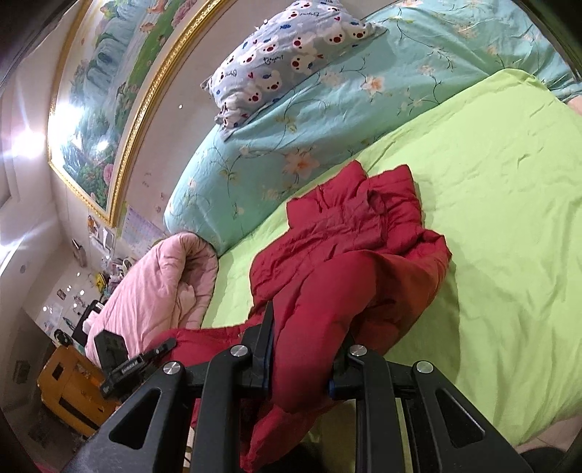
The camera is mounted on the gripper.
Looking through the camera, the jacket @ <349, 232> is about 15 inches away.
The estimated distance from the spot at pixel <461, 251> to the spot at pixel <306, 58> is 23 inches.
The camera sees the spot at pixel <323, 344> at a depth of 3 inches.
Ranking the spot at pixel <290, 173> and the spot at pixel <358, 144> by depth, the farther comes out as the spot at pixel <290, 173>.
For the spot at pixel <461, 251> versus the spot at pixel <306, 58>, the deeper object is the spot at pixel <306, 58>.
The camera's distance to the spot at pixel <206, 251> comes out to 37 inches.
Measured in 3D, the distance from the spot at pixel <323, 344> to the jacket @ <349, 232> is 13 inches.
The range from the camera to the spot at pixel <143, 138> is 34 inches.
